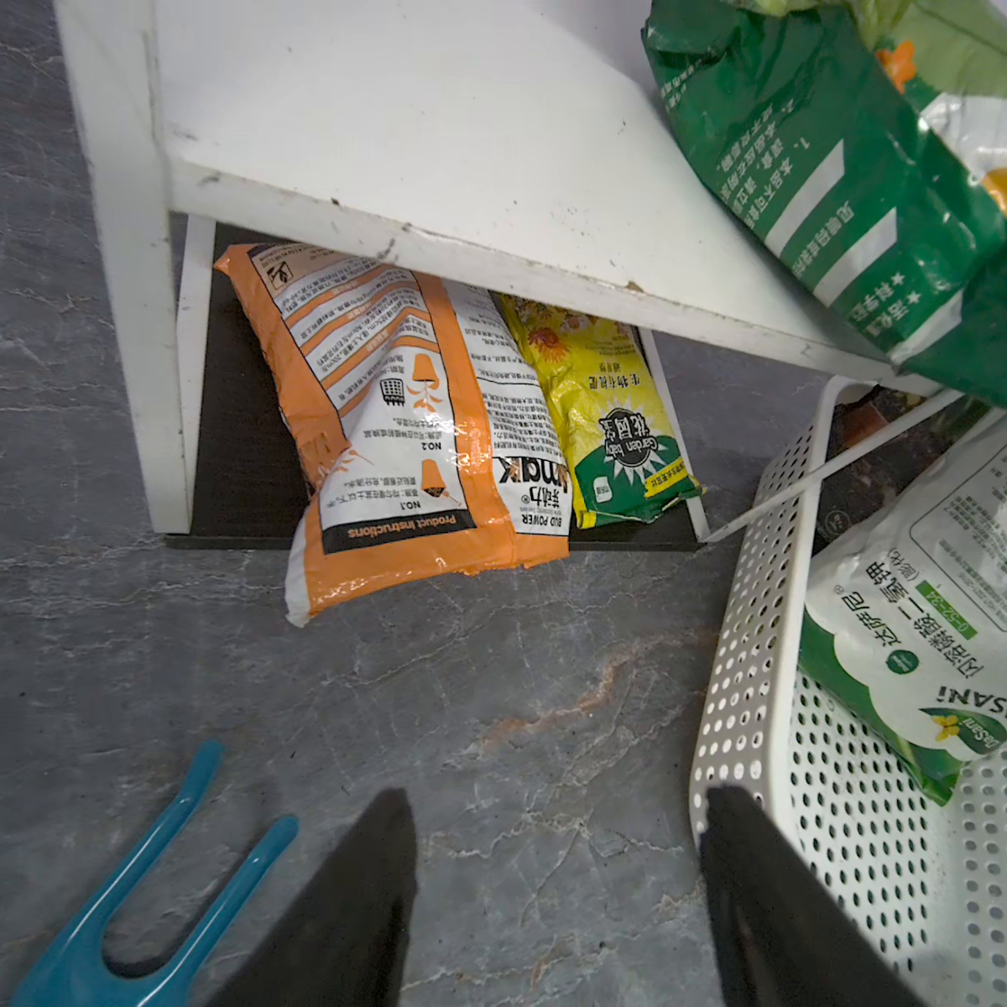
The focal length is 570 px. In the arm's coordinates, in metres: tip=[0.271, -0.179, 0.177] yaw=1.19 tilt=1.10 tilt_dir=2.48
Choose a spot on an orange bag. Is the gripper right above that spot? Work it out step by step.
Orange bag: at (404, 436)
Going straight down, the gripper lands at: (350, 853)
Gap right in the picture ≈ -0.019 m (measured in the arm's xy plane; from this camera angle, the point appears right of the landing spot)
Gap up in the picture ≈ 0.127 m
Picture right, in the arm's axes = (cos(yaw), sin(yaw)) = (cos(1.19), sin(1.19)) = (0.372, 0.928)
Picture up, in the arm's axes = (-sin(yaw), cos(yaw)) = (-0.928, 0.372)
Move = gap right × picture right + gap up × picture up = -0.019 × (0.372, 0.928) + 0.127 × (-0.928, 0.372) = (-0.125, 0.030) m
Goal = tip + move = (0.271, -0.179) + (-0.125, 0.030) = (0.146, -0.149) m
Distance to move = √((-0.125)² + 0.030²) = 0.129 m
Lined up (within 0.02 m)? 0.129 ≥ 0.02, so no
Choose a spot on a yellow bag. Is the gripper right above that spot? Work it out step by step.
Yellow bag: at (603, 418)
Going straight down, the gripper lands at: (350, 853)
Gap right in the picture ≈ 0.097 m
Gap up in the picture ≈ 0.204 m
Picture right, in the arm's axes = (cos(yaw), sin(yaw)) = (cos(1.19), sin(1.19)) = (0.372, 0.928)
Picture up, in the arm's axes = (-sin(yaw), cos(yaw)) = (-0.928, 0.372)
Move = gap right × picture right + gap up × picture up = 0.097 × (0.372, 0.928) + 0.204 × (-0.928, 0.372) = (-0.153, 0.166) m
Goal = tip + move = (0.271, -0.179) + (-0.153, 0.166) = (0.118, -0.013) m
Distance to move = √((-0.153)² + 0.166²) = 0.226 m
Lined up (within 0.02 m)? 0.226 ≥ 0.02, so no
